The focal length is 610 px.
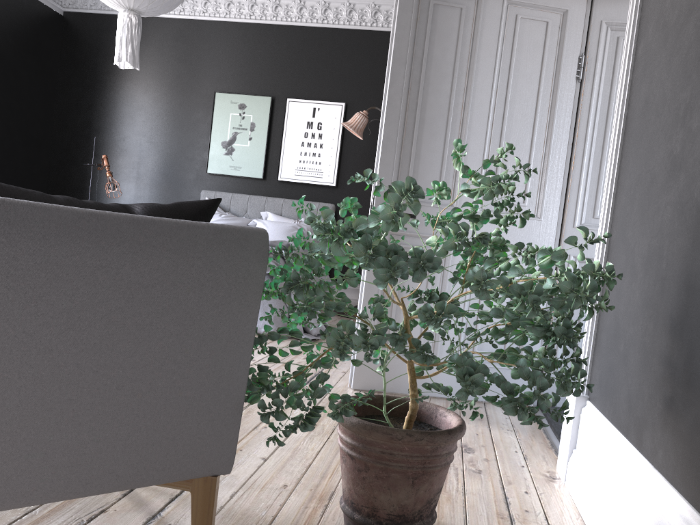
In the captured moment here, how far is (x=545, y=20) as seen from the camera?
3.36m

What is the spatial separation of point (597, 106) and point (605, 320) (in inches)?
68.7

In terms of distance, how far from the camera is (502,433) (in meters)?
2.85

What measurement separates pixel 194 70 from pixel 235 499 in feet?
23.9

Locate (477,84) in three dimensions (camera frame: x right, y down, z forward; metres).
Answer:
(0.70, -1.04, 3.33)

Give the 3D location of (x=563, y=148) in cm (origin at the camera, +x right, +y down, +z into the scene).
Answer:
(120, -71, 340)

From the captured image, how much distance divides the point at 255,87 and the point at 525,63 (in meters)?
5.18

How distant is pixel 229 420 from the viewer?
4.24 ft

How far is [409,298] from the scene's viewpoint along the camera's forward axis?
1570mm

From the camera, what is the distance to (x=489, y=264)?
55.9 inches

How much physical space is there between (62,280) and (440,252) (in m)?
0.70

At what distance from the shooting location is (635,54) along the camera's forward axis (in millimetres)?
2214

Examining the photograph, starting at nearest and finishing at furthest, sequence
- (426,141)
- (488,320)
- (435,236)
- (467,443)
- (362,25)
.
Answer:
(435,236)
(488,320)
(467,443)
(426,141)
(362,25)

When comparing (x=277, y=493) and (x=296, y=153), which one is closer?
(x=277, y=493)

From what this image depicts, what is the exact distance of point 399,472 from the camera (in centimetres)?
156

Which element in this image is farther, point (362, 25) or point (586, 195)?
point (362, 25)

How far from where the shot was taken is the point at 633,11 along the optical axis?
7.32 ft

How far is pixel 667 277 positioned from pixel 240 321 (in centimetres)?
113

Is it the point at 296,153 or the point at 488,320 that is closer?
the point at 488,320

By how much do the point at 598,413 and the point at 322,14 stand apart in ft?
22.5

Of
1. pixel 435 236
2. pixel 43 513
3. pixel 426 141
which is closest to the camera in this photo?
pixel 435 236

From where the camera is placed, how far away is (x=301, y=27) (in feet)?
25.5

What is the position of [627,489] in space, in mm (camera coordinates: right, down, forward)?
(752, 582, 1645)
